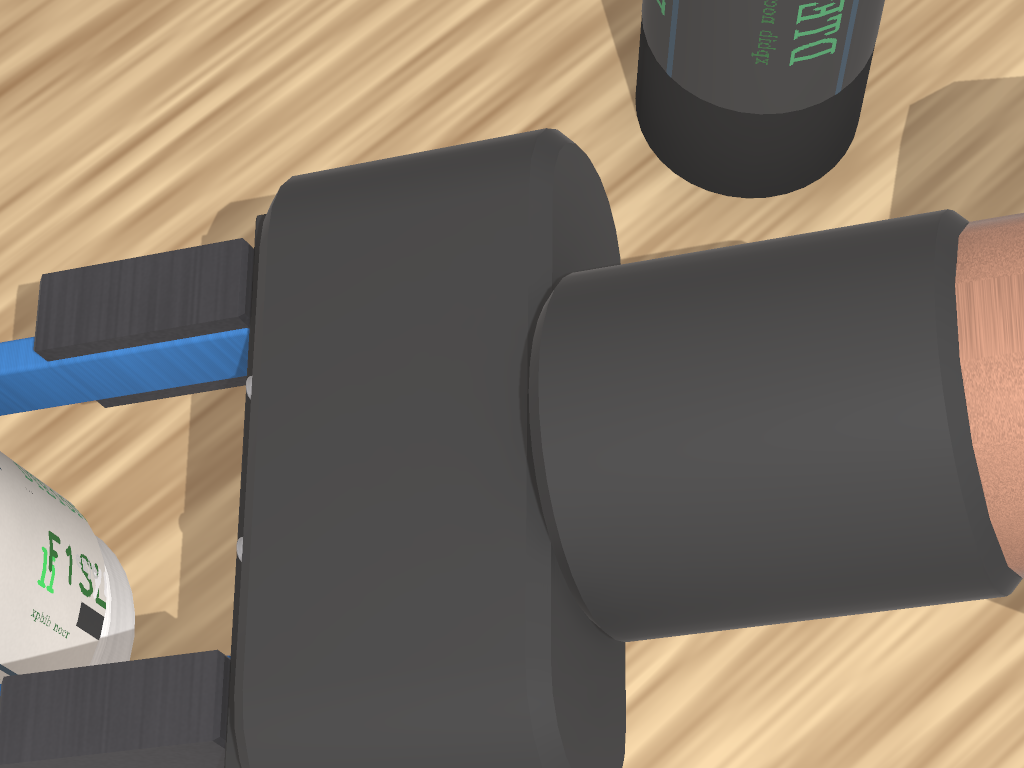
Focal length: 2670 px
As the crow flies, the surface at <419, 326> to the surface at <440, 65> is 22.4 cm.
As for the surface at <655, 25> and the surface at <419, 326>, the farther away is the surface at <655, 25>.
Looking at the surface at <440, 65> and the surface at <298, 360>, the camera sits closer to the surface at <298, 360>.
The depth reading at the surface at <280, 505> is 50.2 cm.
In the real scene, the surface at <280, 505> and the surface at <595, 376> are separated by 6.9 cm, point to point.
